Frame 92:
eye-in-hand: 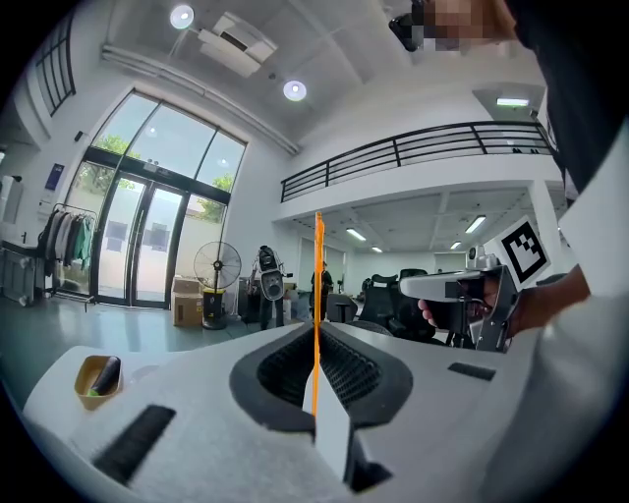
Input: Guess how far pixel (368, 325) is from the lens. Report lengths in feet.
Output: 3.9 ft
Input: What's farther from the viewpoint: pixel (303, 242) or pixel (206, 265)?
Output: pixel (303, 242)
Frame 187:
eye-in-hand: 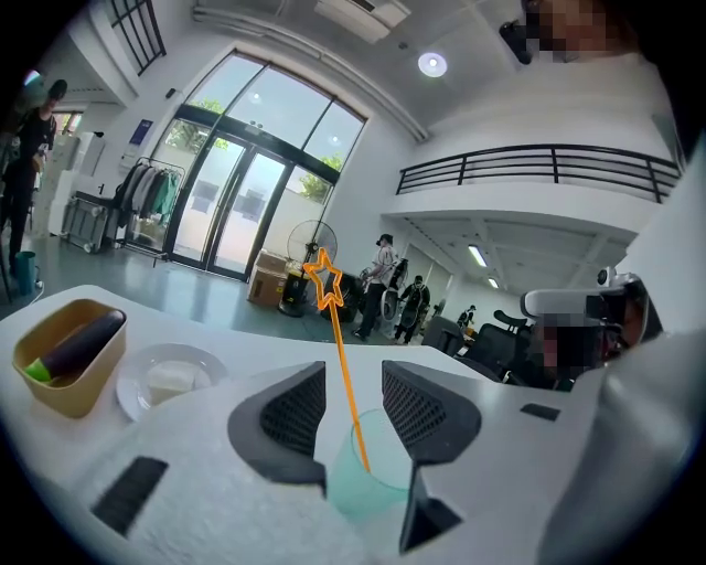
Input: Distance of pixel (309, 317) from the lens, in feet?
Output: 8.7 ft
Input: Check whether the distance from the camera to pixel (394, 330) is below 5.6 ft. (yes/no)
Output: no
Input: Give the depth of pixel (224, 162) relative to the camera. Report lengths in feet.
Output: 7.1 ft
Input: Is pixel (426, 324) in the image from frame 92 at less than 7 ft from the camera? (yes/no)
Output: yes
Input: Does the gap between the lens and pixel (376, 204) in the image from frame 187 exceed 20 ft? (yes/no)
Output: no
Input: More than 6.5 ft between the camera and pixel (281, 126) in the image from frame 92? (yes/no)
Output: yes
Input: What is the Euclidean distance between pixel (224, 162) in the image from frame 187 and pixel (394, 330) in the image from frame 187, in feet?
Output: 17.0 ft
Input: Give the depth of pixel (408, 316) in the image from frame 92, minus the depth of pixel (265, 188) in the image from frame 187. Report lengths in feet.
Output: -4.5 ft
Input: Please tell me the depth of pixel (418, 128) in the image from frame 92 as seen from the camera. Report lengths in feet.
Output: 7.0 ft
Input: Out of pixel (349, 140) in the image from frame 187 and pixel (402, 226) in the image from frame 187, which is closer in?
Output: pixel (349, 140) in the image from frame 187
